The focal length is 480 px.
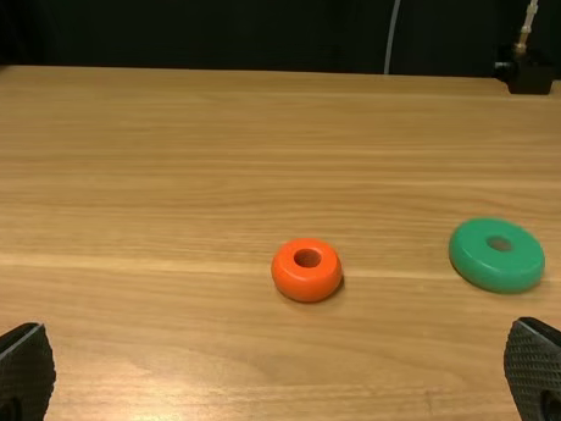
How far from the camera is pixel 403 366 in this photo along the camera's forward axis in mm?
261

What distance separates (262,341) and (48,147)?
297mm

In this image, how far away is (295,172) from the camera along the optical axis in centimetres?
41.0

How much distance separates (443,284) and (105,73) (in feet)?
1.564

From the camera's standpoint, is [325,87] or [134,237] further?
[325,87]

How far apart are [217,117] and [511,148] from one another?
291 millimetres

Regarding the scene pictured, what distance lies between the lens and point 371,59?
676 millimetres

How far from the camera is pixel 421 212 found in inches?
14.54

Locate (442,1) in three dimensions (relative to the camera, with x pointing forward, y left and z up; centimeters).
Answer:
(62.5, -21.7, 28.1)

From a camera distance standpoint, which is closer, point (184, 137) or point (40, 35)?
point (184, 137)

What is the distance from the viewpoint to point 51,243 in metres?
0.332

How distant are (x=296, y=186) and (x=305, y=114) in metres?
0.137

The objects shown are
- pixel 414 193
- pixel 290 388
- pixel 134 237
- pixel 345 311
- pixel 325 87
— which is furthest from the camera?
pixel 325 87

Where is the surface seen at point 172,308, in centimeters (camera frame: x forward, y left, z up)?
(28.9, 6.5, -5.8)

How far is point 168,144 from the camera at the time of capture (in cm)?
44.5

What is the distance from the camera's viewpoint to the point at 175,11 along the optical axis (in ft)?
2.113

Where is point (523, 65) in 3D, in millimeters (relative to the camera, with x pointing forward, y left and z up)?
(547, -283, 169)

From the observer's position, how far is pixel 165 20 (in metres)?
0.651

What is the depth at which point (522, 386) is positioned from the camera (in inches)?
3.11

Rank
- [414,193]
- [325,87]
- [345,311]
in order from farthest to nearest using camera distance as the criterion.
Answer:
1. [325,87]
2. [414,193]
3. [345,311]

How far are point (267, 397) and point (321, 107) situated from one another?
0.343 m

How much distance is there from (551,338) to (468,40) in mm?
668

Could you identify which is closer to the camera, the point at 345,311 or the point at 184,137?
the point at 345,311
